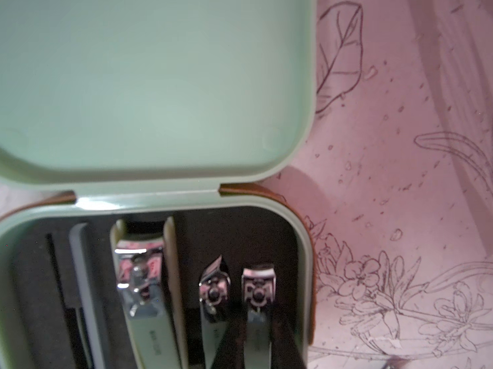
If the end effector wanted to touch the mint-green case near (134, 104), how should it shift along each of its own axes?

1.6 inches left, 3.1 inches up, 0.5 inches forward.

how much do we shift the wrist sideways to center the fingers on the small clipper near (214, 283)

0.7 inches left.

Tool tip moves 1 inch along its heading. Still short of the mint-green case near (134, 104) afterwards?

Nope.

